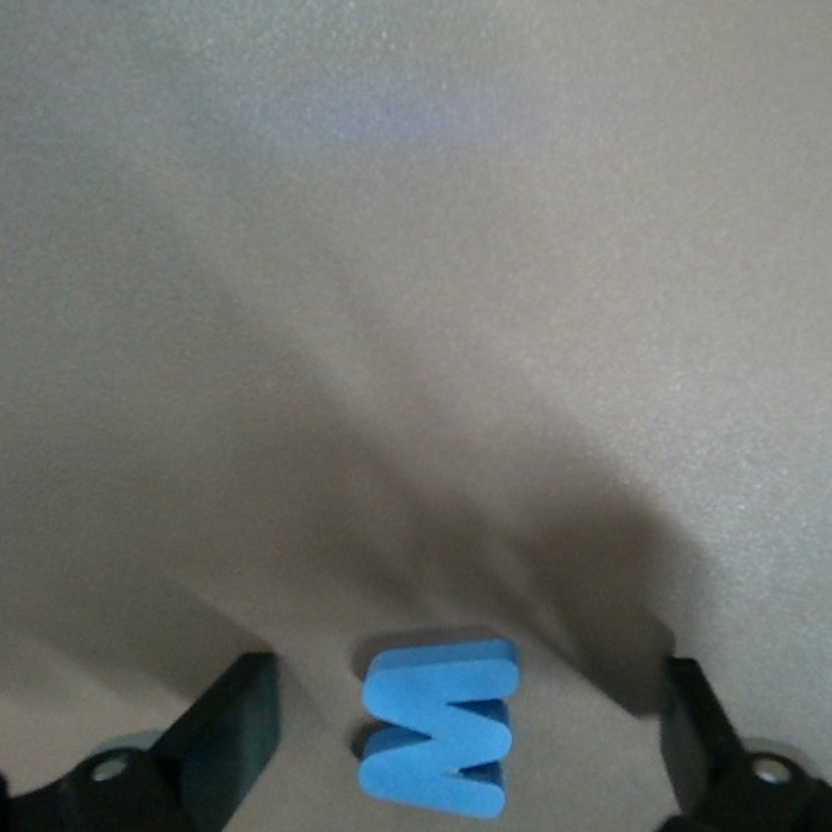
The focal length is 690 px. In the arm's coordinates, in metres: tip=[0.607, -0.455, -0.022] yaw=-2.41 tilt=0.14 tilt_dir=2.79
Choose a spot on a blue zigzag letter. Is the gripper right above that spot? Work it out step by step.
Blue zigzag letter: pixel (432, 760)
Where the gripper would land: (472, 694)
Error right in the image: about -0.008 m
Error up in the image: about 0.002 m
Image right, in the arm's axes = (cos(yaw), sin(yaw)) = (cos(-2.41), sin(-2.41)) = (-0.744, -0.668)
Image up, in the arm's axes = (-sin(yaw), cos(yaw)) = (0.668, -0.744)
Move = error right * image right + error up * image up = -0.008 * (-0.744, -0.668) + 0.002 * (0.668, -0.744) = (0.007, 0.004) m
New position = tip + move = (0.607, -0.455) + (0.007, 0.004) = (0.614, -0.451) m
Length of the move = sqrt(0.007^2 + 0.004^2) = 0.008 m
Lined up (within 0.02 m)? 0.008 < 0.02, so yes
